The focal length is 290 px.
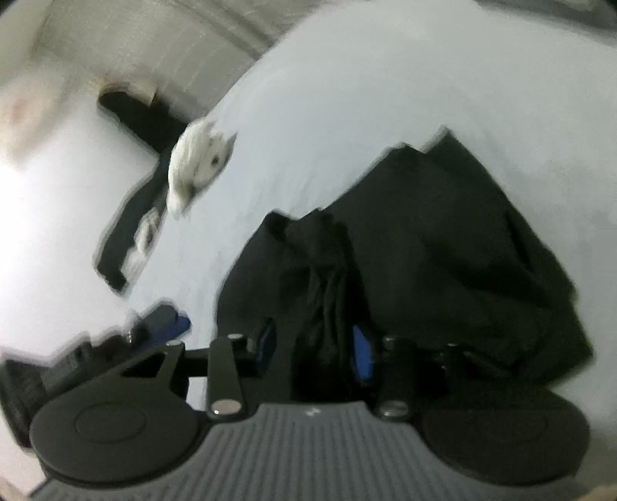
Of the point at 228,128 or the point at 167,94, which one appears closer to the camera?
the point at 228,128

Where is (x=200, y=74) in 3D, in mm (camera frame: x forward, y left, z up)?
(1971, 948, 1544)

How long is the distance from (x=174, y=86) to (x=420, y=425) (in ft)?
9.224

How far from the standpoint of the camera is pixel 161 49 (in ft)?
5.615

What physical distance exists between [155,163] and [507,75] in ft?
8.983

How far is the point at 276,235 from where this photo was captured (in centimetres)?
18.1

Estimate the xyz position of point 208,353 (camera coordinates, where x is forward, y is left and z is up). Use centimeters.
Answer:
(8.3, 3.2, -3.1)

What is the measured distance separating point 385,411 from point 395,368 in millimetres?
21

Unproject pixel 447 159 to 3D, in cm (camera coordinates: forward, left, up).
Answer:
(13.6, -7.3, 5.1)

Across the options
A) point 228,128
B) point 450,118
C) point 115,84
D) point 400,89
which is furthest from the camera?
point 115,84

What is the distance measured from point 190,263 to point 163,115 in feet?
8.017

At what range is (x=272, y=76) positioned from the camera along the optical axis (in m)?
0.715

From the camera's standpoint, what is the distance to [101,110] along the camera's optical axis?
186.2 centimetres

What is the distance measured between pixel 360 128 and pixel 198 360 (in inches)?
10.30

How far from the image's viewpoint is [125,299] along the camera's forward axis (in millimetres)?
868

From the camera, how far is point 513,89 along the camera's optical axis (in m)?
0.149

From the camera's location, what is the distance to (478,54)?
18.7cm

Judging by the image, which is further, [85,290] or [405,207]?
[85,290]

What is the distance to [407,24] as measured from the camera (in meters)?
0.306

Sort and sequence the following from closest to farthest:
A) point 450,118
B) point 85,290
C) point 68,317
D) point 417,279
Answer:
point 417,279 < point 450,118 < point 68,317 < point 85,290

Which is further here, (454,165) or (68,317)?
(68,317)

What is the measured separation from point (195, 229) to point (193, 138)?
207 millimetres

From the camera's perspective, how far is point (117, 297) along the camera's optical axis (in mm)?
1076
